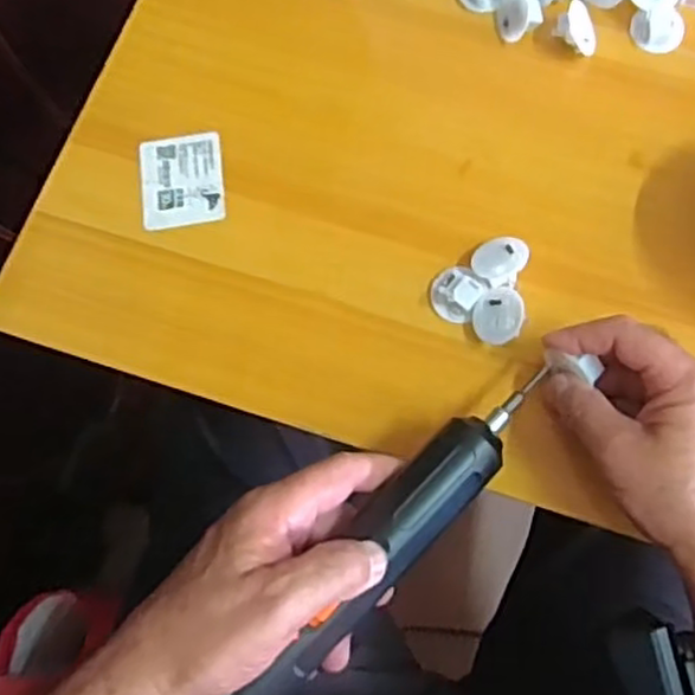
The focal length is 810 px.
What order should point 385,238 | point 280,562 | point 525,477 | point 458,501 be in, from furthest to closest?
point 385,238
point 525,477
point 458,501
point 280,562

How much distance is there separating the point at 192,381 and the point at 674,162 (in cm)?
31.1

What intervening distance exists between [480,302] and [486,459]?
9.8cm

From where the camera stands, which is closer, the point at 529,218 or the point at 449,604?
the point at 529,218

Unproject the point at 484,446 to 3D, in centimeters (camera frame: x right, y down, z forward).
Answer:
(7.0, 5.0, 40.8)

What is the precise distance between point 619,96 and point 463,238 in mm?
134

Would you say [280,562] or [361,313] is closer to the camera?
[280,562]

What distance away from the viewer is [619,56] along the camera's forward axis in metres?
0.48

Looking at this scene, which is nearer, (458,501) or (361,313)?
(458,501)

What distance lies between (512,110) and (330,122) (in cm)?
11.5

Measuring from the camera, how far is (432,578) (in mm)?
906

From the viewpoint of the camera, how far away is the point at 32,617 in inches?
30.66

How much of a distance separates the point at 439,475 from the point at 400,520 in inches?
1.10

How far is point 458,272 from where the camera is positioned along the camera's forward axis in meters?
0.47

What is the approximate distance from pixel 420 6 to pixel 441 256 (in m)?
0.17

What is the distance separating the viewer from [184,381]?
484 millimetres

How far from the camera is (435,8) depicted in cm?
51.3

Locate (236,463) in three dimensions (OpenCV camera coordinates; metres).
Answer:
(-0.071, 0.077, 0.580)

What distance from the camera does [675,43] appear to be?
47.0 centimetres

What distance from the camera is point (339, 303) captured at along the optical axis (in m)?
0.49

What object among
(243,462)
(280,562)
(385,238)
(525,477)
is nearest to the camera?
(280,562)

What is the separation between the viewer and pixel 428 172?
0.50 m

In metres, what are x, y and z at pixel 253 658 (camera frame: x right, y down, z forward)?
(-0.035, 0.124, 0.350)
